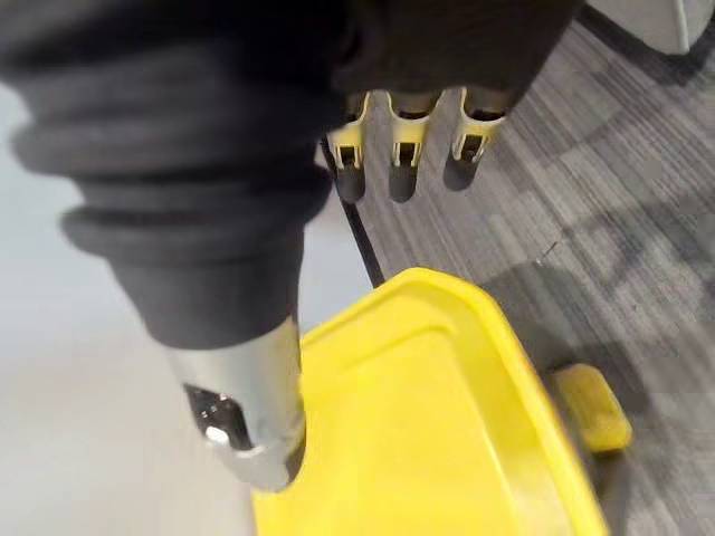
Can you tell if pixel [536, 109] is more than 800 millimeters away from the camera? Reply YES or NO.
NO
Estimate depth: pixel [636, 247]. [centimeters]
about 48.1 centimeters
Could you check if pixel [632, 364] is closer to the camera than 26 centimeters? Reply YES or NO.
NO
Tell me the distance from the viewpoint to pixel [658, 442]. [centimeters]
about 42.7 centimeters
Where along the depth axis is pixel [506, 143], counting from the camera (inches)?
about 25.0 inches
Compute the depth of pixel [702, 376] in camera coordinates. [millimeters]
about 410 millimeters
